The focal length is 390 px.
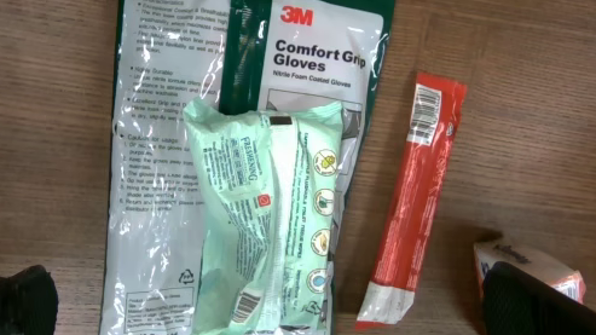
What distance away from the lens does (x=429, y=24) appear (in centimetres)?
22.3

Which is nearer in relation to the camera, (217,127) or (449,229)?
(217,127)

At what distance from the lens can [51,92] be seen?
19.5cm

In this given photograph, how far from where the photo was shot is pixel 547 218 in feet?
0.845

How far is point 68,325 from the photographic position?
0.085 m

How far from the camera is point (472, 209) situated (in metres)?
0.247

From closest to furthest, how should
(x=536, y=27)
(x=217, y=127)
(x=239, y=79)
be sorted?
(x=217, y=127) < (x=239, y=79) < (x=536, y=27)

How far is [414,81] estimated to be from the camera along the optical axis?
8.93 inches

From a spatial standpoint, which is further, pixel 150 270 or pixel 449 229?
pixel 449 229

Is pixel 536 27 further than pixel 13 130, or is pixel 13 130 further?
pixel 536 27

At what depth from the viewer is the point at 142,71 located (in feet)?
0.602

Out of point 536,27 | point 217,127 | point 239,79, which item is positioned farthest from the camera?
point 536,27

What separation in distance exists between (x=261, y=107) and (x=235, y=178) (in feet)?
0.145

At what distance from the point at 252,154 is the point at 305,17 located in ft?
0.250

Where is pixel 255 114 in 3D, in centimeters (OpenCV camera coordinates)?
(-2.0, -2.5, 18.3)

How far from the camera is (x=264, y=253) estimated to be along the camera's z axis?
0.180m

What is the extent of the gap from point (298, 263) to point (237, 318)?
3.8cm

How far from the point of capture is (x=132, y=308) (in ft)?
0.653

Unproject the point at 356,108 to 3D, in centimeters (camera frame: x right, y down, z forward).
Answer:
(3.0, -3.1, 20.7)

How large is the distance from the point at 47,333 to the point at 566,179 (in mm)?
283

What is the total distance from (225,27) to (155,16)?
0.111 feet

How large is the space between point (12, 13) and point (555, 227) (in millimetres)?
338

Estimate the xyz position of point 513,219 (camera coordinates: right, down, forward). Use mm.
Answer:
(135, 32, 253)
